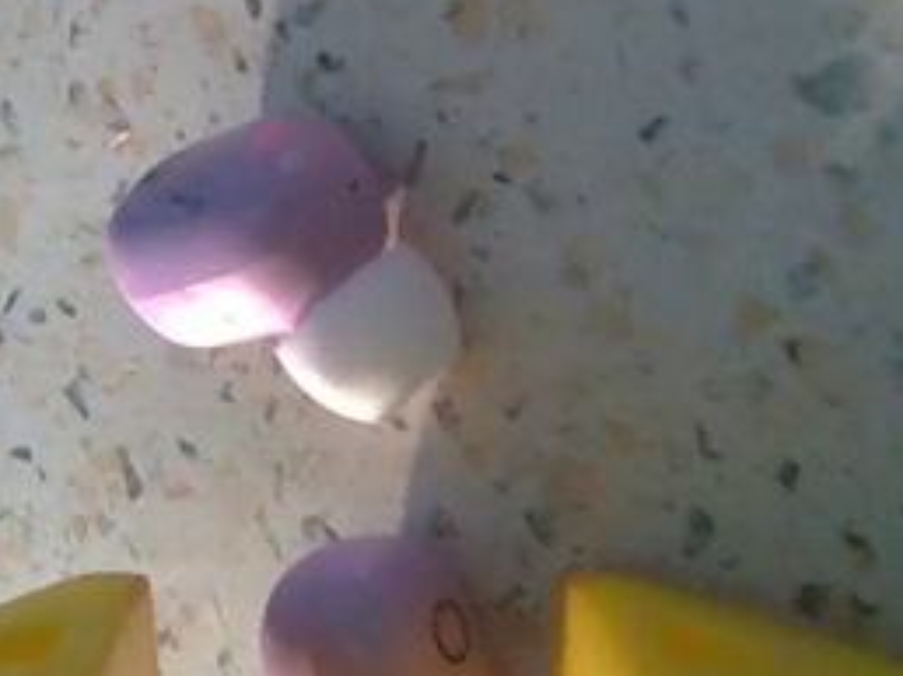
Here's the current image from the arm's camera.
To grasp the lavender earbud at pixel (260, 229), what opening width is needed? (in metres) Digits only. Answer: 0.018
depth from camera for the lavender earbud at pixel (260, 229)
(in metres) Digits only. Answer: 0.092
